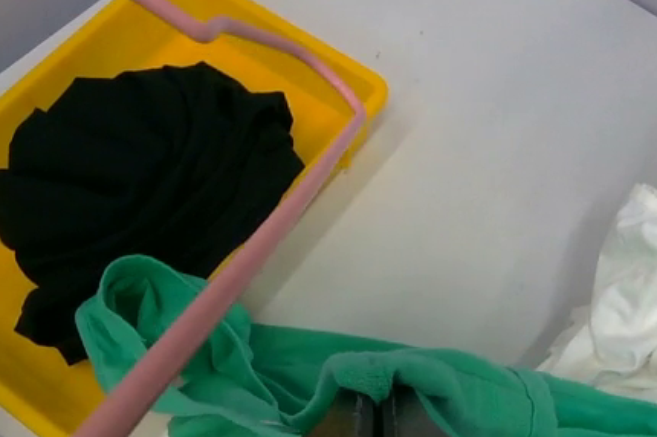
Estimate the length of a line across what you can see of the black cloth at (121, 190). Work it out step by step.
Real span: about 22.0 cm
Opposite edges: (18, 260), (268, 93)
Span in pixels = sqrt((268 - 18)^2 + (260 - 93)^2) = 301 px
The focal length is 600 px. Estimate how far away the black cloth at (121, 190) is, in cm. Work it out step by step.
Depth = focal length * real span / span in pixels = 600 * 22.0 / 301 = 43.9 cm
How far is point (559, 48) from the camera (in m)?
0.60
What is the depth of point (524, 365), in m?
0.48
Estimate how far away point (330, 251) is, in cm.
50.6
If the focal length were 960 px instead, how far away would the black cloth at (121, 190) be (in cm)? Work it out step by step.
Depth = focal length * real span / span in pixels = 960 * 22.0 / 301 = 70.2 cm
